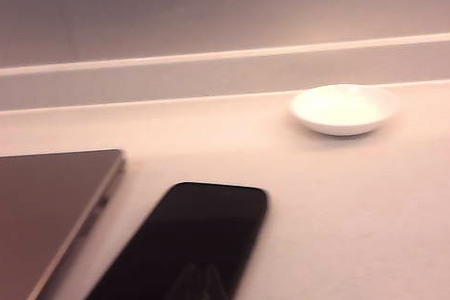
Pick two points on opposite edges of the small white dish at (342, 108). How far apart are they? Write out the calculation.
Actual span ≈ 10.0 cm
Opposite edges: (289, 110), (394, 110)
Span in the image = 394 − 289 = 105 px
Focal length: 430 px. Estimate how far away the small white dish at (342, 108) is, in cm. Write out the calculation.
Depth = focal length × actual span ÷ span in the image = 430 × 10.0 ÷ 105 = 41.0 cm
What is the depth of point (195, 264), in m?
0.254
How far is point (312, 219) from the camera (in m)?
0.298
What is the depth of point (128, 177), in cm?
37.2
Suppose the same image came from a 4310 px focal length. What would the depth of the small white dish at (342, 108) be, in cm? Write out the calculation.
Depth = focal length × actual span ÷ span in the image = 4310 × 10.0 ÷ 105 = 410.5 cm
